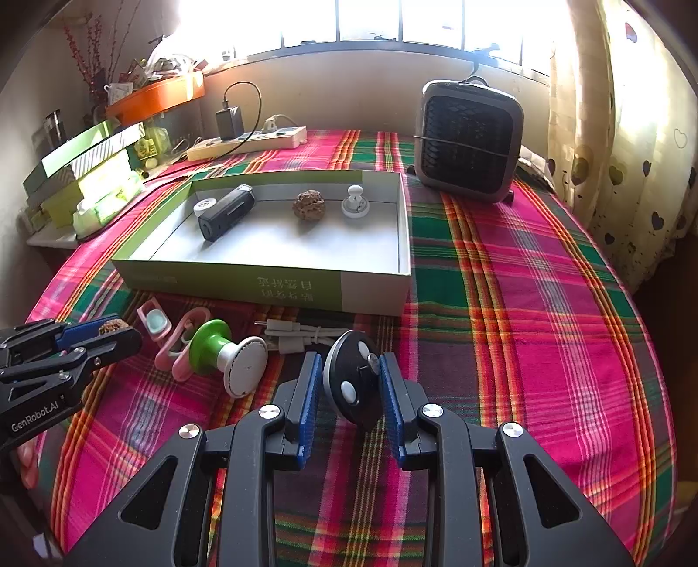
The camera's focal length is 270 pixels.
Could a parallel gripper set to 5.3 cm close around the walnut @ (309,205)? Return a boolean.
True
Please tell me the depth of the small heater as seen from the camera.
~21.2 cm
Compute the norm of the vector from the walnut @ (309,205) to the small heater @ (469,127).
~18.0 cm
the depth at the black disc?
~10.3 cm
